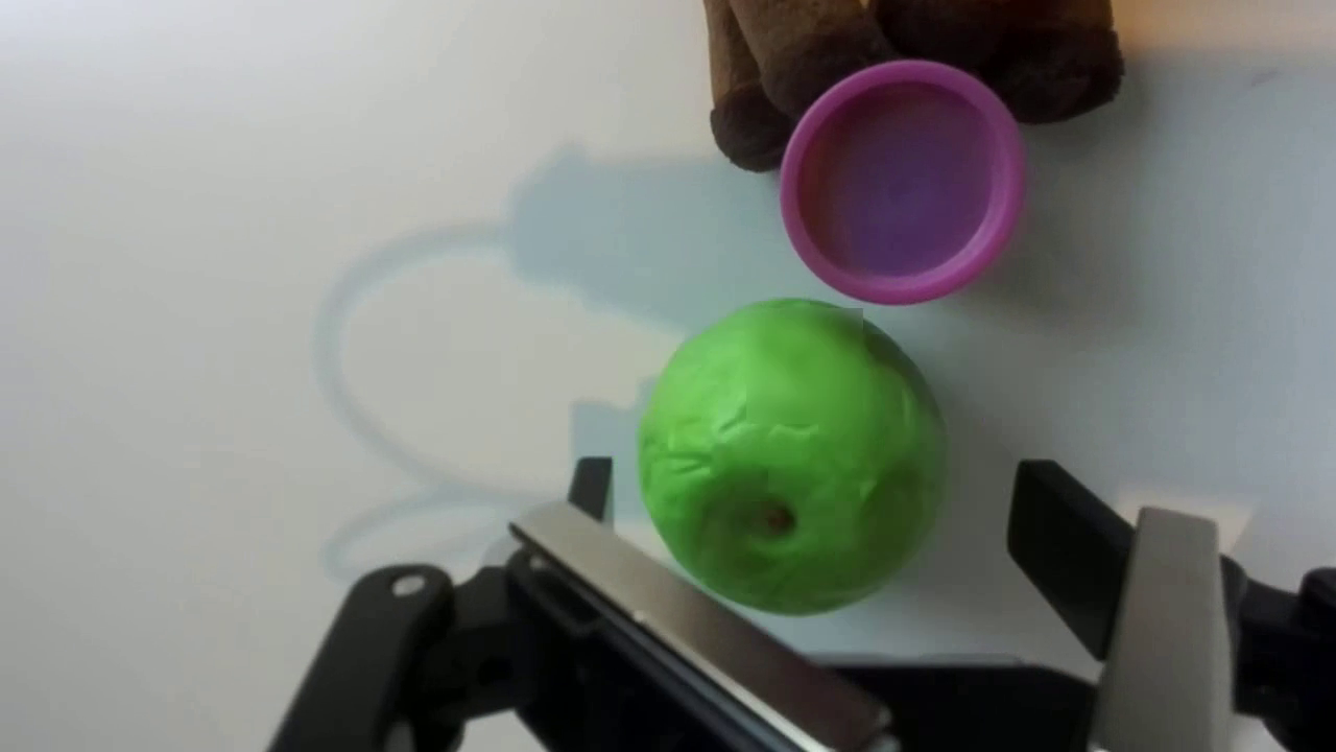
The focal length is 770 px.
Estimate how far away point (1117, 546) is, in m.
0.128
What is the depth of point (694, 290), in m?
0.236
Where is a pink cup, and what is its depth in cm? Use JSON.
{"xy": [902, 180], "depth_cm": 16.1}
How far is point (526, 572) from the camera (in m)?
0.108
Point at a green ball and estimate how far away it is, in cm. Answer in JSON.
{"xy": [789, 449], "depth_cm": 15.1}
